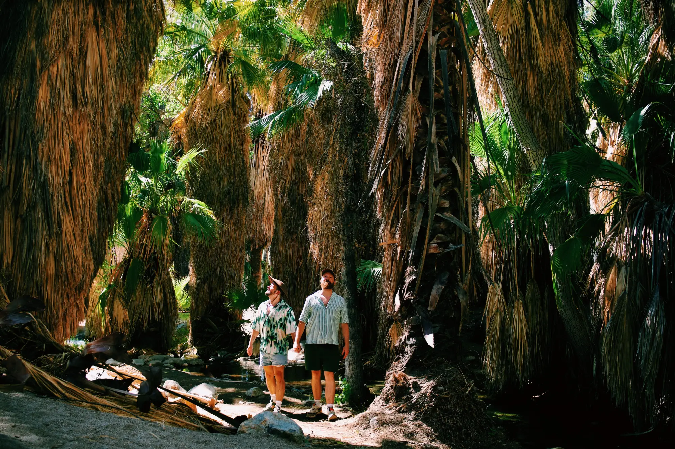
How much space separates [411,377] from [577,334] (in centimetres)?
372

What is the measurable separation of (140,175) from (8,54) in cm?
734

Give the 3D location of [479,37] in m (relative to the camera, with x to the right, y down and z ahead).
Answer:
(2.27, -2.98, 8.34)

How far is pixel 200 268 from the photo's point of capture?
13.6 meters

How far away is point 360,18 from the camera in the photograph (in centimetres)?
970

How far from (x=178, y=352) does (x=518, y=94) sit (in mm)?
9933

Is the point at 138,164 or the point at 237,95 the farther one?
the point at 237,95

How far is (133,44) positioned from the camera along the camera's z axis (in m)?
5.56

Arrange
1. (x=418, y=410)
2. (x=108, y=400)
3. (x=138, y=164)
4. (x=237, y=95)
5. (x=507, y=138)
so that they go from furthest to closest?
1. (x=237, y=95)
2. (x=138, y=164)
3. (x=507, y=138)
4. (x=418, y=410)
5. (x=108, y=400)

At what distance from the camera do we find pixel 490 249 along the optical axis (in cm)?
839

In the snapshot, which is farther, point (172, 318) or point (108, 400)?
point (172, 318)

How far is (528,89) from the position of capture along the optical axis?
8047 millimetres

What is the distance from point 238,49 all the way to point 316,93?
481 cm

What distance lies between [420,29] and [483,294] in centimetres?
925

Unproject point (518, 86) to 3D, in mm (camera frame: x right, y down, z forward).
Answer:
(2786, -2120, 8055)

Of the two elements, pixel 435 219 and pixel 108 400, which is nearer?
pixel 108 400

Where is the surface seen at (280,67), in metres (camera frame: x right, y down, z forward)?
(-1.11, -3.09, 10.30)

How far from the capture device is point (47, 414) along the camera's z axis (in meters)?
3.08

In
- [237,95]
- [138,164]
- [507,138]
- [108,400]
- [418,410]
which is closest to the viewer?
[108,400]

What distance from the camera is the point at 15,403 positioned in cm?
312

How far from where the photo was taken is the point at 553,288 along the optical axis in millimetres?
8180

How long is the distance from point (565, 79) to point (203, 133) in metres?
8.53

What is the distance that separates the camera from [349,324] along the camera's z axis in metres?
8.93
